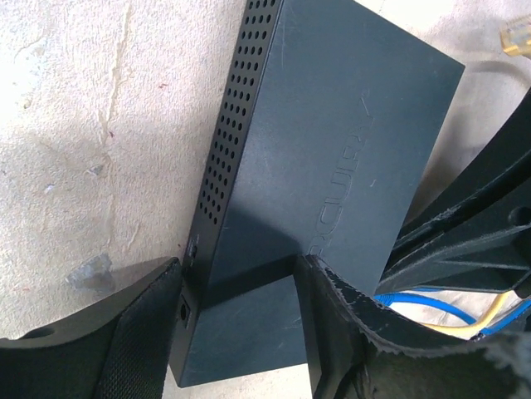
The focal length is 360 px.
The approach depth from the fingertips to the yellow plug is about 5 inches.
